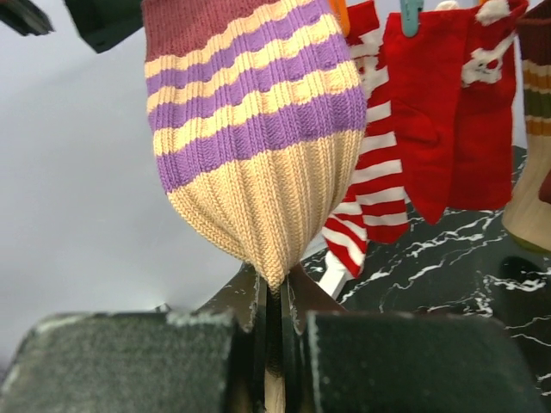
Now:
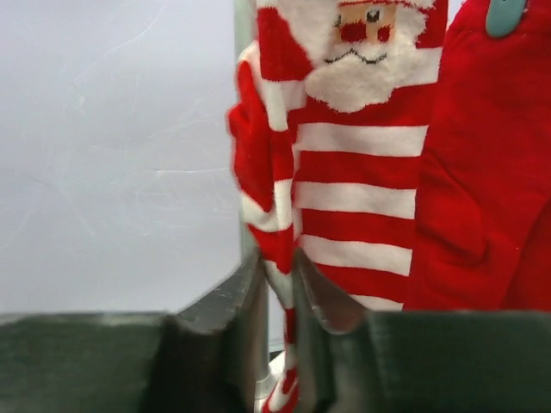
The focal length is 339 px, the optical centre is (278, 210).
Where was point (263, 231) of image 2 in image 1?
moved
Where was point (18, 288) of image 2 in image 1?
[174, 255]
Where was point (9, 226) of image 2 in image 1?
[158, 219]
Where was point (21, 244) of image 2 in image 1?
[167, 228]
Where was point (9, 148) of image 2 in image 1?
[143, 172]
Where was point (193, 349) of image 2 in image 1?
on the gripper
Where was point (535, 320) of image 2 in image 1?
on the gripper
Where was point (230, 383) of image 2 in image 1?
on the gripper
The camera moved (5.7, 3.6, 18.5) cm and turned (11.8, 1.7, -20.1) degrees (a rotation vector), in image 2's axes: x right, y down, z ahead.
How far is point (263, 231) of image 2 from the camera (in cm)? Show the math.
Same point in image 1: it moved, so can't triangulate
Depth by eye ≈ 13.9 cm
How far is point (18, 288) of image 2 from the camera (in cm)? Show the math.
Same point in image 1: (174, 255)
Lens distortion: small
With the camera's turn undone = (174, 255) rotated by (-11.8, -1.7, 20.1) degrees = (137, 285)
Parallax in x = 137 - 18 = 119 px
Pixels from centre = 137 - 278 = -141 px
Depth = (focal length · move right - pixels from centre · move ahead) / parallax = (339 · 5.7 - (-141) · 18.5) / 119 = (1932.3 - (-2608.5)) / 119 = 4540.8 / 119 = 38.2 cm
